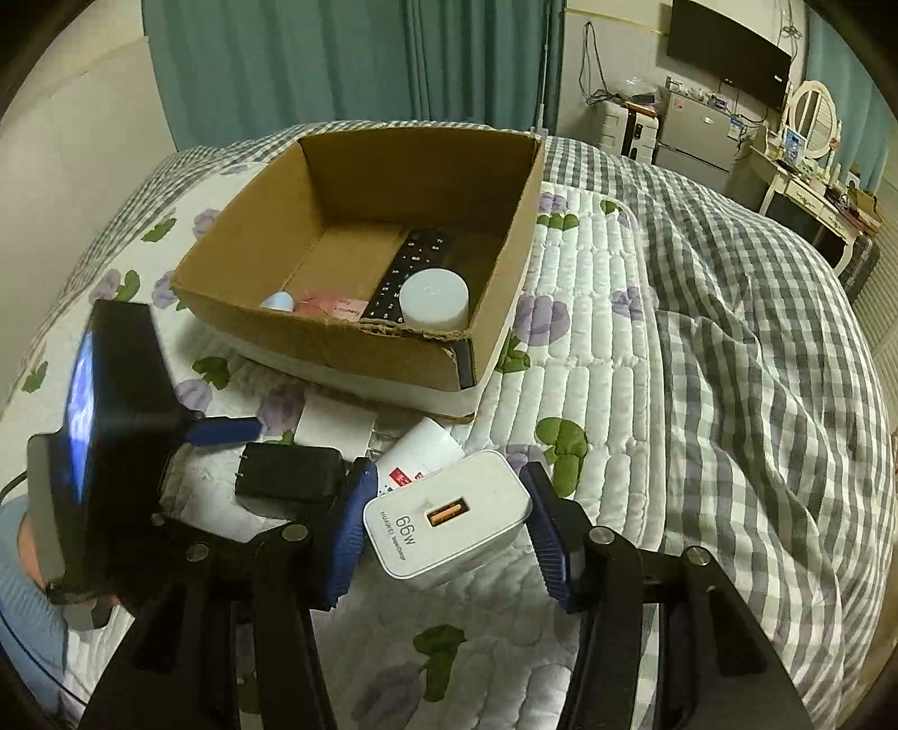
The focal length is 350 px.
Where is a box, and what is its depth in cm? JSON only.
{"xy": [360, 343], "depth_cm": 15.4}
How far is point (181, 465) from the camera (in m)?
0.198
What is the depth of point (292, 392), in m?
0.253
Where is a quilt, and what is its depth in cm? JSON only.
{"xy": [590, 337], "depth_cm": 22.8}
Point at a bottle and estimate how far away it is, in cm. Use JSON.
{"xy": [418, 450], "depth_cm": 19.7}
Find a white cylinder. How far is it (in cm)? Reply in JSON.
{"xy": [435, 298], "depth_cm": 15.9}
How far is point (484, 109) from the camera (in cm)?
165.8
